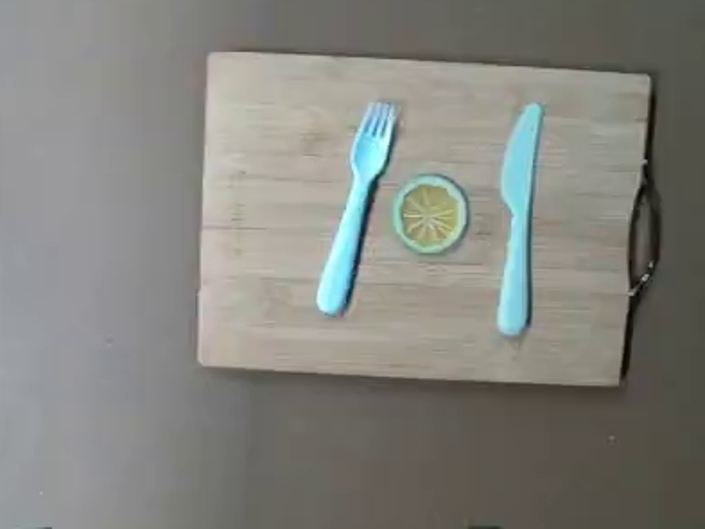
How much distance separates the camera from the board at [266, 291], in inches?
About 21.2in.
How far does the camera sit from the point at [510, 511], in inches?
It's roughly 22.5in from the lens.
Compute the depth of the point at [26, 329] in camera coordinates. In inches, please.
21.4in or so.
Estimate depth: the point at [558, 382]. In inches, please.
Close to 22.0in.
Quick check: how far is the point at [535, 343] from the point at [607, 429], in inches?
About 3.8in apart.
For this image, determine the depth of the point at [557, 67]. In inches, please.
The camera is 21.5in from the point at [557, 67].
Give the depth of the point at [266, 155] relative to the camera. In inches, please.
Somewhere near 21.0in.
